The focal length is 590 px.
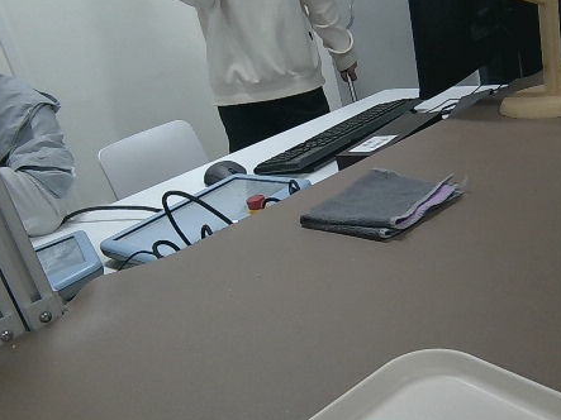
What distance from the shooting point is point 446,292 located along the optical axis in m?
0.411

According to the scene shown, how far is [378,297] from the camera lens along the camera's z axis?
0.429 metres

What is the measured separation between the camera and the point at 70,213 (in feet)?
4.062

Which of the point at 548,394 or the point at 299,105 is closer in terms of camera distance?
the point at 548,394

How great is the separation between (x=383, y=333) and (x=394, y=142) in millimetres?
597

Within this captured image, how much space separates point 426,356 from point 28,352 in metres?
0.332

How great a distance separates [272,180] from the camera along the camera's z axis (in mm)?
1021

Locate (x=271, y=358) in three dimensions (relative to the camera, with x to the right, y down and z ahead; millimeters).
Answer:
(-6, 99, 392)

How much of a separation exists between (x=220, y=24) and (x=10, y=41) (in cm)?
105.2

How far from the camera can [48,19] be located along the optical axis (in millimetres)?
2302

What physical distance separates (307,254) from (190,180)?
0.795 metres

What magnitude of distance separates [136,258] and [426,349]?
0.583 meters

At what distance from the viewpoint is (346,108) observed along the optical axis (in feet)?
5.321

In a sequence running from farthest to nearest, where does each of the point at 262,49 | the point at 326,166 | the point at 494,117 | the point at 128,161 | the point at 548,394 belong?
the point at 128,161 > the point at 262,49 > the point at 326,166 > the point at 494,117 > the point at 548,394

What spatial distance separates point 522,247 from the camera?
44.2cm

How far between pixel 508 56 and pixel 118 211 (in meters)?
0.805

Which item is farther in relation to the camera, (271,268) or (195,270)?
(195,270)

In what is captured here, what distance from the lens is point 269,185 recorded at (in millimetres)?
1007

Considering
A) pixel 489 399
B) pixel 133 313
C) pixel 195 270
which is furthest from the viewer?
pixel 195 270

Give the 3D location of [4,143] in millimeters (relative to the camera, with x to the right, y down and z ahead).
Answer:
(-565, -136, 1260)

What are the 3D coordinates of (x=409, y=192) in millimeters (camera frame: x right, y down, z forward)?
(129, -17, 581)

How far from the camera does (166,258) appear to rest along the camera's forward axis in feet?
2.010

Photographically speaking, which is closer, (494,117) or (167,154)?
(494,117)
